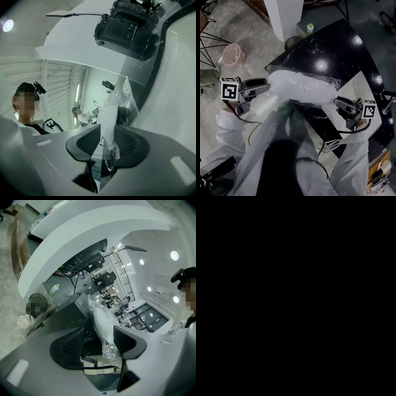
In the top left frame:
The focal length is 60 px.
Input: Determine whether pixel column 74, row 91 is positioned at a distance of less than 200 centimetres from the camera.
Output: No.
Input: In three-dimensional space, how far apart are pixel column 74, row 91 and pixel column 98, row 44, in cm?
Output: 308.8
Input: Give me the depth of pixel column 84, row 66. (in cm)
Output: 342.7
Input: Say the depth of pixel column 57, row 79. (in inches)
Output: 83.8
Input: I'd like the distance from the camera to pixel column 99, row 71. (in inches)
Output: 153.9
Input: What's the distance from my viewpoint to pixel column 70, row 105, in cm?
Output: 369.6
